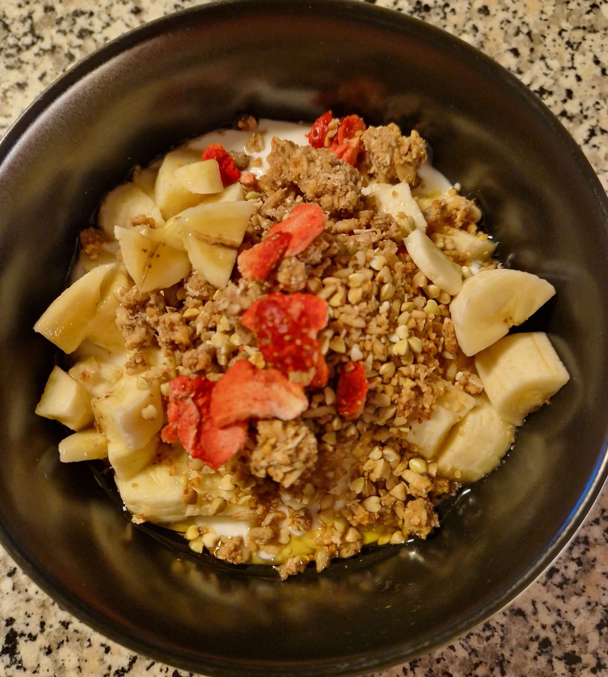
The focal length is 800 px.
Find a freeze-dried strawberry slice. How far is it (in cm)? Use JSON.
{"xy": [255, 395], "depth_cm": 20.3}
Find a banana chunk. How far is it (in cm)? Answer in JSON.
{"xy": [495, 305], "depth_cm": 22.8}
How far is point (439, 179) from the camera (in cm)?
25.7
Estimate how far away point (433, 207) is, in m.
0.242
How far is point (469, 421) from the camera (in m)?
0.232
